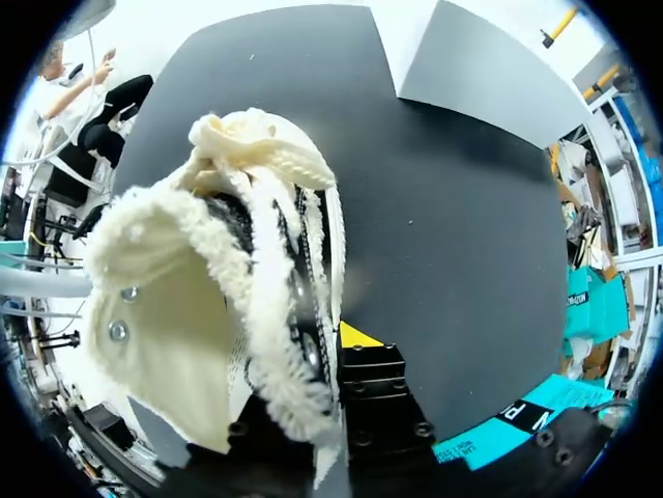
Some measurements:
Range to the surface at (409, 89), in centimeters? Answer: About 18.6 cm from the camera.
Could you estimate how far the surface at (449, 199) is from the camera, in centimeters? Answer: Looks like 18.9 cm.
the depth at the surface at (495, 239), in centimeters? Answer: I'd say 18.8 cm.
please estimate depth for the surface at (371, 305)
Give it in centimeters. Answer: It's 17.4 cm away.
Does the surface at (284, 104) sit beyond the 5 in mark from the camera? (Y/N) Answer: Y
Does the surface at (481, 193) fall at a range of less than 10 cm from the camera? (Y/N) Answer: N
